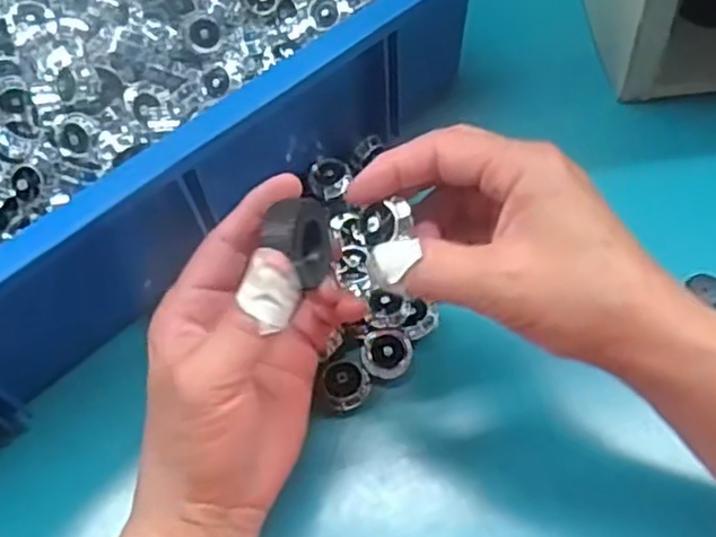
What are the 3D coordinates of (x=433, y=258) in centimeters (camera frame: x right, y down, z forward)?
(2.8, -0.4, 28.3)

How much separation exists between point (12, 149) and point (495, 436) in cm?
31.7

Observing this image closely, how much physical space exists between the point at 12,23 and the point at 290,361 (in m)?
0.272

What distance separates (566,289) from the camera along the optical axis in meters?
0.262

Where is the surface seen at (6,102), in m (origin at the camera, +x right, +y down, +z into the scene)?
(-0.197, -0.094, 0.436)

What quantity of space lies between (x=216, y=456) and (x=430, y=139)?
0.148 metres

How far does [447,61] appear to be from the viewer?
48.0 cm

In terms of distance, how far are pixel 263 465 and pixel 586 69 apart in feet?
1.187

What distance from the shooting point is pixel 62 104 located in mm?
425

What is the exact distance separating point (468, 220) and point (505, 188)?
46 millimetres

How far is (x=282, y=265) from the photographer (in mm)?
292

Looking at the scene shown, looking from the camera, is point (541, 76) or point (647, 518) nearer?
point (647, 518)

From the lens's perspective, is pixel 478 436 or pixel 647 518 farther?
pixel 478 436

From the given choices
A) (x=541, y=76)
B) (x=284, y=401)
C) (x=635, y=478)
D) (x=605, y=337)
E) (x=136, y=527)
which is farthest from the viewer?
(x=541, y=76)

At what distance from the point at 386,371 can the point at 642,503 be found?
0.156 metres

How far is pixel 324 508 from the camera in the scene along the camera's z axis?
16.48 inches

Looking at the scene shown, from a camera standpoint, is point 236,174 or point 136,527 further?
point 236,174

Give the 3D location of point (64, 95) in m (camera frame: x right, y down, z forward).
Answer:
(-0.162, -0.097, 0.428)

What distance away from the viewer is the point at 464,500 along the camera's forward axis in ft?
1.401

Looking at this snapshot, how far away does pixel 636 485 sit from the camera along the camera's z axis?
0.413m

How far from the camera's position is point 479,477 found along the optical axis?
1.429 ft

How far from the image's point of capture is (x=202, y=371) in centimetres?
28.8

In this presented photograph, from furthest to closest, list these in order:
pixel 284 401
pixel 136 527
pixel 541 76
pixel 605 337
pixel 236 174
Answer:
pixel 541 76, pixel 236 174, pixel 284 401, pixel 136 527, pixel 605 337
